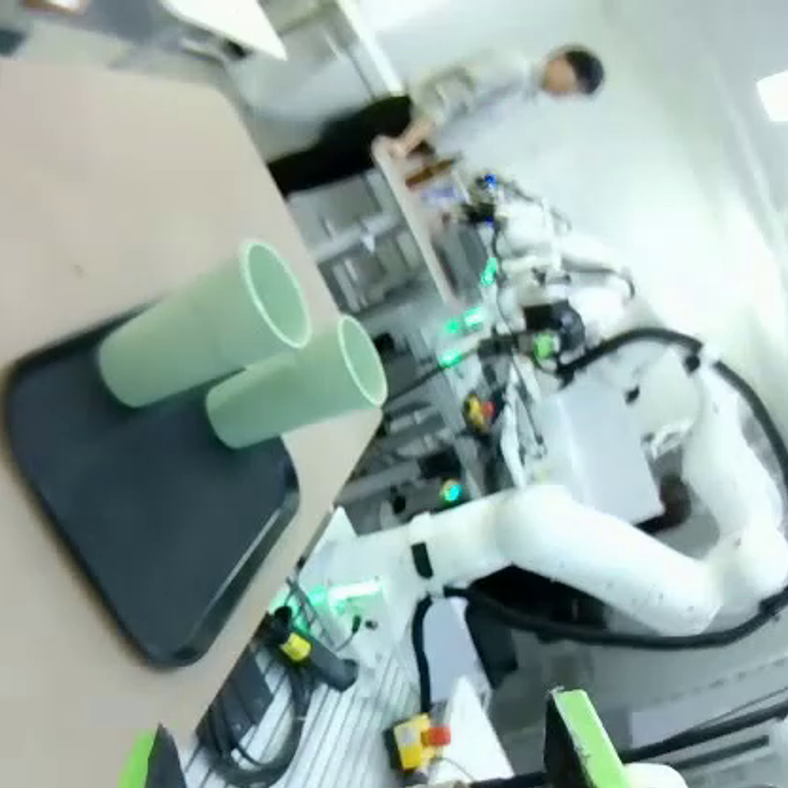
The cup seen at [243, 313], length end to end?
17.4 cm
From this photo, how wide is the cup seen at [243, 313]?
7.3 cm
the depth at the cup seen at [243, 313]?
47.3 cm
